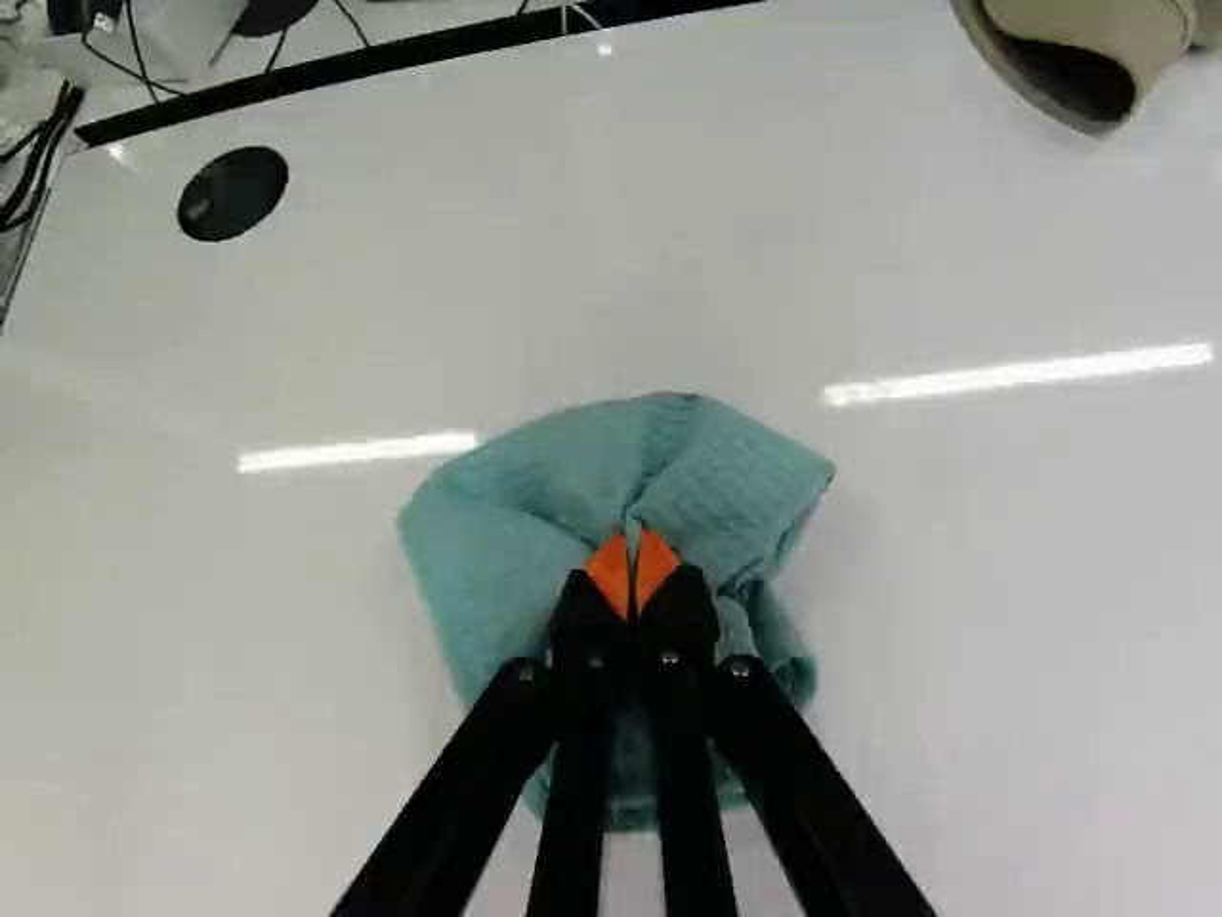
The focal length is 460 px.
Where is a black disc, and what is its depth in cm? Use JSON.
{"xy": [235, 190], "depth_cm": 31.7}
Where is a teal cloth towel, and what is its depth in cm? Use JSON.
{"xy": [493, 533], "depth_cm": 19.4}
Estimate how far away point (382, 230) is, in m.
0.293
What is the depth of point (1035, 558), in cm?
20.0
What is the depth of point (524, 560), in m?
0.188
